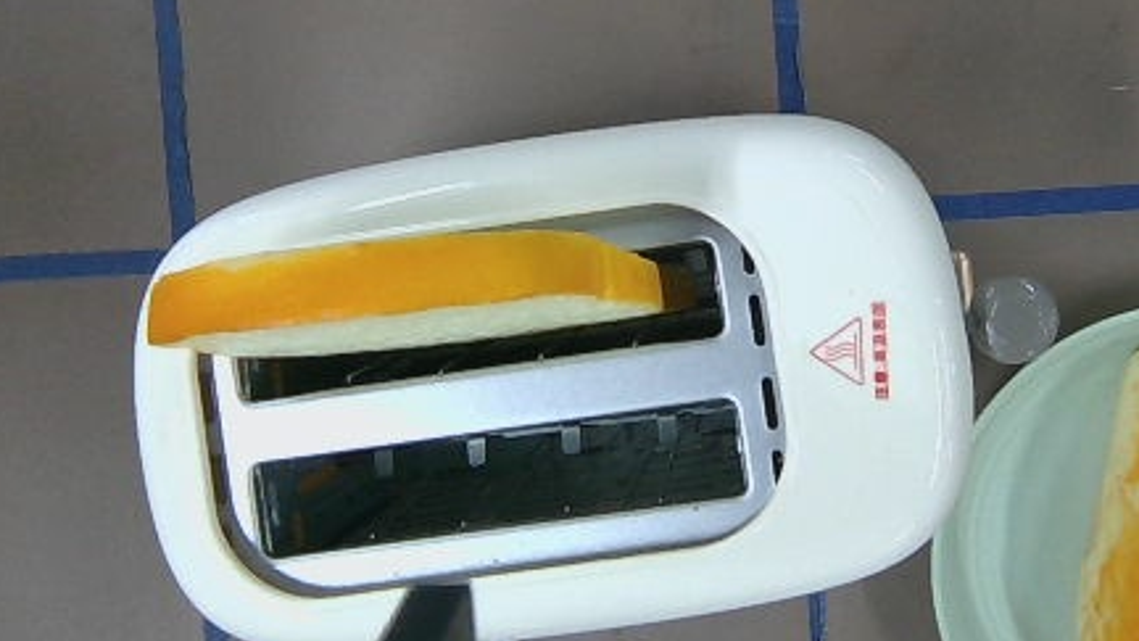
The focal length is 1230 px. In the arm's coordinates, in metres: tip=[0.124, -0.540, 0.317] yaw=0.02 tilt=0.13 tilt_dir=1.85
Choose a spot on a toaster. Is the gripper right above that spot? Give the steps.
Toaster: at (747, 447)
Spot straight below the gripper: (819, 392)
Error right in the picture ≈ -0.019 m
Error up in the picture ≈ -0.015 m
Picture right, in the arm's axes = (cos(yaw), sin(yaw)) = (cos(0.02), sin(0.02)) = (1.000, 0.020)
Picture up, in the arm's axes = (-sin(yaw), cos(yaw)) = (-0.020, 1.000)
Move = error right * picture right + error up * picture up = -0.019 * (1.000, 0.020) + (-0.015) * (-0.020, 1.000) = (-0.019, -0.015) m
Goal = tip + move = (0.124, -0.540) + (-0.019, -0.015) = (0.105, -0.555) m
Distance to move = sqrt((-0.019)^2 + (-0.015)^2) = 0.024 m
Lined up (within 0.02 m)? 0.024 >= 0.02, so no
